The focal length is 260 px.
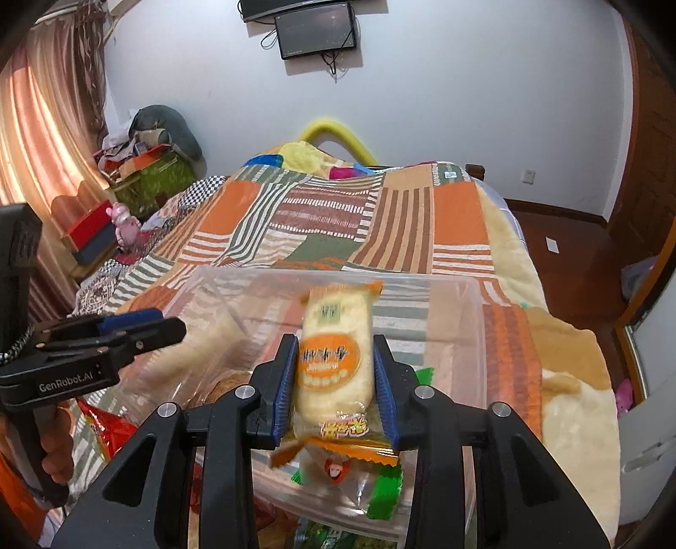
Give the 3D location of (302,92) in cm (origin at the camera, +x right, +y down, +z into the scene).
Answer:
(-15.1, -102.1, 114.7)

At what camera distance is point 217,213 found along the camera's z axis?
0.600 meters

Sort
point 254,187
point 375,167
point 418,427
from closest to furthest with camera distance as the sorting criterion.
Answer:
1. point 418,427
2. point 254,187
3. point 375,167

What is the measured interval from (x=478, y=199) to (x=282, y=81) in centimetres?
127.6

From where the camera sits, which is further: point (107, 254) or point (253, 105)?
point (253, 105)

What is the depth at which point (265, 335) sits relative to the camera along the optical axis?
0.845 ft

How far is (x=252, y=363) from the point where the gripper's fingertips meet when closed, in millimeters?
133

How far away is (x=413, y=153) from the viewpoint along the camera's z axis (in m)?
1.299

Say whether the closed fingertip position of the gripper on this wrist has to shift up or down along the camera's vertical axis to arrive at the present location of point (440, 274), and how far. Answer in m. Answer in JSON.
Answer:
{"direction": "up", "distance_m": 0.046}

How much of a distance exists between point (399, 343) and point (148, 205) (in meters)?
1.658

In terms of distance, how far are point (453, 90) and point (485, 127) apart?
0.272 metres

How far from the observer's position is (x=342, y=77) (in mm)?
1056

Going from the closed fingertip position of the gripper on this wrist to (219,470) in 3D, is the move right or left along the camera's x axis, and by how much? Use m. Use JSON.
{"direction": "left", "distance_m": 0.028}

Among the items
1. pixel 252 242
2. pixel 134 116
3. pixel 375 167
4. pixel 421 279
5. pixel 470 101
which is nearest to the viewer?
pixel 421 279

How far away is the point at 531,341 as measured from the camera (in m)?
0.170

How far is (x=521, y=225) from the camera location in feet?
4.019

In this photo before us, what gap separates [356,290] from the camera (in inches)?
5.06

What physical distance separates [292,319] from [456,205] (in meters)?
0.389

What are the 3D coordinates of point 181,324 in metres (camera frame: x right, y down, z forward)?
(-0.101, 0.030, 0.156)

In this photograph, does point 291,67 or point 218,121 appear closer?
point 291,67

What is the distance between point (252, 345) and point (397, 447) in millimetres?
211

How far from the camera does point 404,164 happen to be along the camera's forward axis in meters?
1.355

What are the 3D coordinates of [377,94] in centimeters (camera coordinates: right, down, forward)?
(24.5, -97.1, 109.8)

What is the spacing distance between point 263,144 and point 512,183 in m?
1.564

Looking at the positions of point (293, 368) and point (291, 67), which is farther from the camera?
point (291, 67)

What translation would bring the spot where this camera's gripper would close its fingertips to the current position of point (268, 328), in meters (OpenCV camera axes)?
(-0.066, 0.013, 0.136)

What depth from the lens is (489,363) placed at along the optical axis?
0.172 meters
